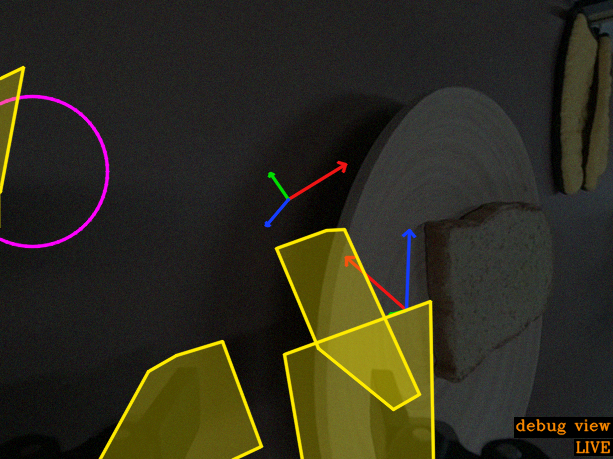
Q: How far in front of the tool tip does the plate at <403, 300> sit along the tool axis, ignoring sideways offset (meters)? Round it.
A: The plate at <403, 300>: 0.14m.
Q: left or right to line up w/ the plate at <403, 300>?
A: Confirmed: right.
